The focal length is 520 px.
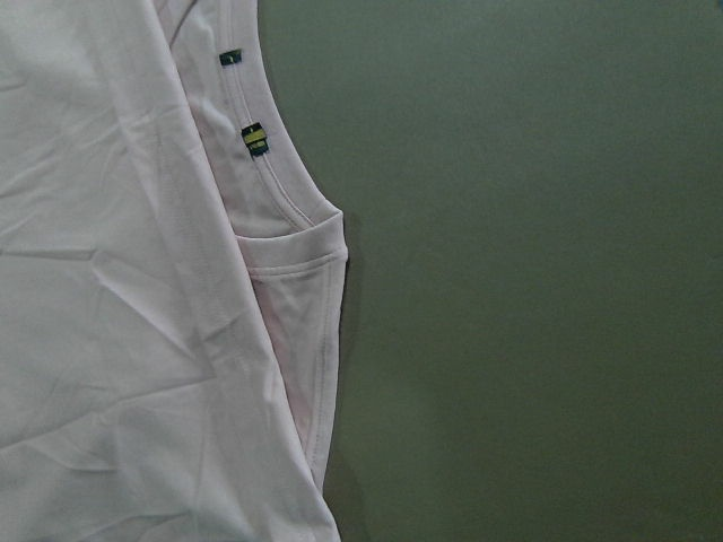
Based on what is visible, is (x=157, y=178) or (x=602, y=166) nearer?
(x=602, y=166)

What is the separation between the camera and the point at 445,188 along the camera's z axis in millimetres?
260

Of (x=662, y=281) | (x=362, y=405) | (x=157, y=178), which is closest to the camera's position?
(x=662, y=281)

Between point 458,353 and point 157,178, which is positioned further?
point 157,178

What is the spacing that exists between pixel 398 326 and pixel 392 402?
38 millimetres

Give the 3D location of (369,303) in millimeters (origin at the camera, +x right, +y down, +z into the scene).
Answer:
(4, 17, 268)

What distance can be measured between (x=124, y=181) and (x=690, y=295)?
0.983 ft

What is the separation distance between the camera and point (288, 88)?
11.12 inches

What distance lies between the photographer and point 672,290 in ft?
0.768

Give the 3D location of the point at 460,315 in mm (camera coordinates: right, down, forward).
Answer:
(48, 23, 256)

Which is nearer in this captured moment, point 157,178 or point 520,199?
point 520,199

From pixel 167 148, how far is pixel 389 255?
140 millimetres

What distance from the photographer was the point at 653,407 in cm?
23.4

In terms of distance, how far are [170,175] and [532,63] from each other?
200 mm

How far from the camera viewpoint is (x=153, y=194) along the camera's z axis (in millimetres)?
296

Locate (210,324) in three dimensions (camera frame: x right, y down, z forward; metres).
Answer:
(-0.083, 0.030, 0.285)

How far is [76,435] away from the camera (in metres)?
0.306

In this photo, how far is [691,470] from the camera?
23.0cm

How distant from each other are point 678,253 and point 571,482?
11.5 cm

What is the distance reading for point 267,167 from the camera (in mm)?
282

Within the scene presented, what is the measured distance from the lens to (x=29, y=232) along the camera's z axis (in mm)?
319

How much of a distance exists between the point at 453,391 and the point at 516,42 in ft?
0.568

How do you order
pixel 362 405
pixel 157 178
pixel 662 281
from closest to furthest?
pixel 662 281 < pixel 362 405 < pixel 157 178
